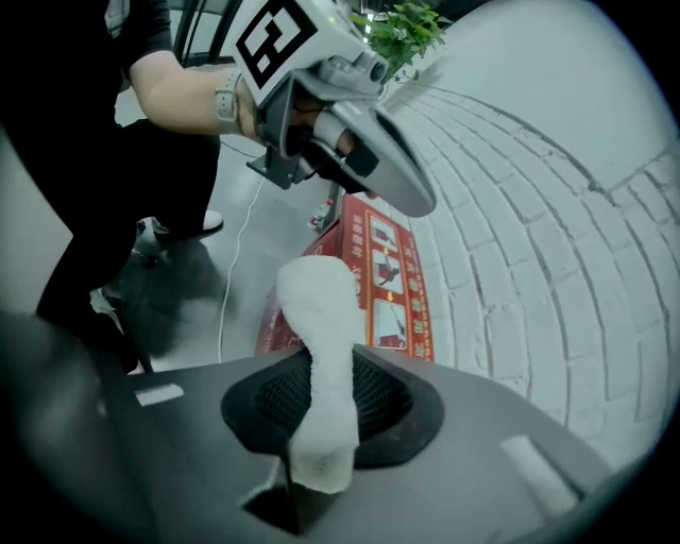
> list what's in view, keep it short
White fuzzy object, red box, brick wall, plant, person holding a gripper device.
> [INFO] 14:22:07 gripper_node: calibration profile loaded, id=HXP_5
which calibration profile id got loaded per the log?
The loaded calibration profile id is HXP_5.
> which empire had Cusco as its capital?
Cusco was the capital of the Inca Empire.
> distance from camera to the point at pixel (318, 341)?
I'd say 3.7 inches.
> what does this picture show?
A fisheye view of a white fuzzy object in front of a dark gripper, with a crouching person holding a device with a black and white marker, beside a white brick wall and a red box.
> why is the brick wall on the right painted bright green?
It isn't green, the brick wall on the right is white.
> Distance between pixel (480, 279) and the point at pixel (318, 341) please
Estimated: 12.6 inches.
